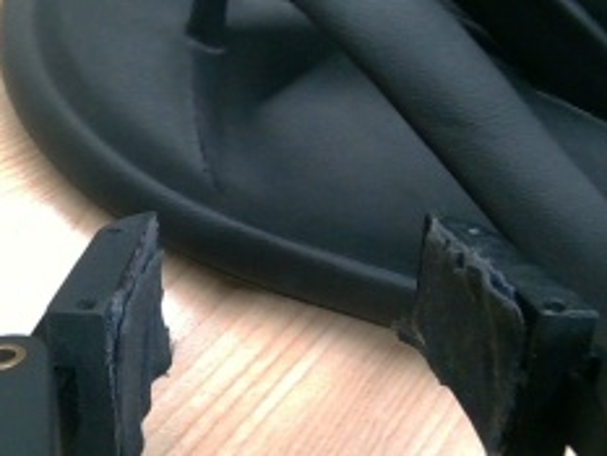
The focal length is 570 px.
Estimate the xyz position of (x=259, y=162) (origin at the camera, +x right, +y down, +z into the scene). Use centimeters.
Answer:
(-1.2, -1.8, 15.4)

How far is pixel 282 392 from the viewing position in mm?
147

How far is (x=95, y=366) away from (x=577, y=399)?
0.062 m

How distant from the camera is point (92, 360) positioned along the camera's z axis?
2.73 inches

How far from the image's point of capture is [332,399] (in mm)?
152

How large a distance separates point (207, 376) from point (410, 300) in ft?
0.179

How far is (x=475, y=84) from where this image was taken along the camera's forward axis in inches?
4.96

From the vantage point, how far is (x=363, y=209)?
156mm

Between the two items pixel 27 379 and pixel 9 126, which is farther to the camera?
pixel 9 126

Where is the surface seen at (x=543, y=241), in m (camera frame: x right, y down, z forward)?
(0.050, 0.003, 0.127)

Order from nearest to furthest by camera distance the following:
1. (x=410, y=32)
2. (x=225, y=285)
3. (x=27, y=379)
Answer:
1. (x=27, y=379)
2. (x=410, y=32)
3. (x=225, y=285)

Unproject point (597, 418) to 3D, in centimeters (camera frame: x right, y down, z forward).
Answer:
(3.5, 2.3, 7.2)

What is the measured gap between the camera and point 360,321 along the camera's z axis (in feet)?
0.547

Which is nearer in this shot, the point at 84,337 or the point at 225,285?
the point at 84,337

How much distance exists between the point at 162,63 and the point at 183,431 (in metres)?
0.100

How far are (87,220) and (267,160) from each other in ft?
0.168

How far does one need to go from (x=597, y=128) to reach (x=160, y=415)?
17.8cm

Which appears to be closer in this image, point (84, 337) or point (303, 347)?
point (84, 337)

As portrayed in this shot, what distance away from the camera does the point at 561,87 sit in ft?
0.694

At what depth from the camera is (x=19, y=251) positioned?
0.135 m

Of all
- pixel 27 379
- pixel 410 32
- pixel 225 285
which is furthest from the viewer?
pixel 225 285

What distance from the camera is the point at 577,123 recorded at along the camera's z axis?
0.211 metres

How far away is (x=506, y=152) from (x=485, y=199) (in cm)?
1.1
